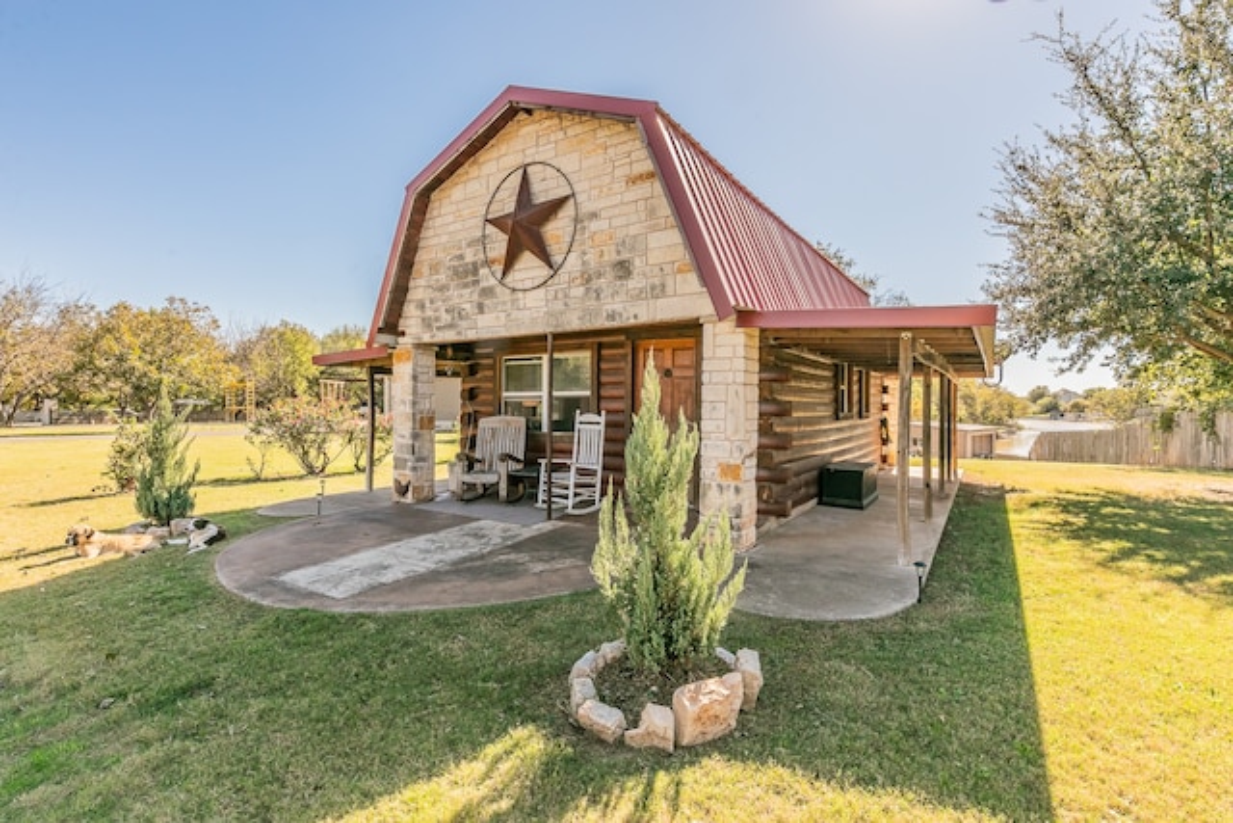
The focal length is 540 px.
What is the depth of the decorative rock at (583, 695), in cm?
284.3
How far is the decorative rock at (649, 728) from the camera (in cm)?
256.8
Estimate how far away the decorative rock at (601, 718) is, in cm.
266.2
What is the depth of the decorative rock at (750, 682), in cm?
291.6
